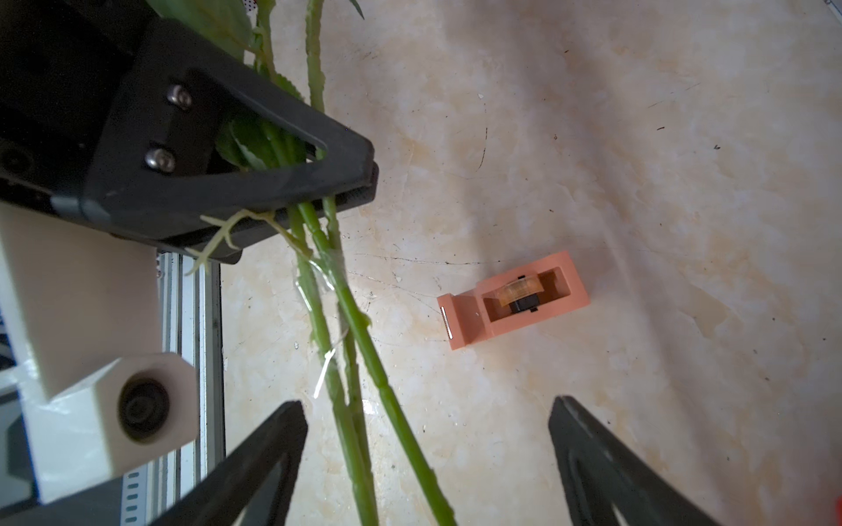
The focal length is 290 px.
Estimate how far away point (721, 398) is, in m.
0.237
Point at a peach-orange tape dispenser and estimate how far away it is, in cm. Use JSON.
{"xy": [539, 291], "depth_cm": 24.0}
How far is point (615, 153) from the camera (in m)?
0.300
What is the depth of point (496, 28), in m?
0.370
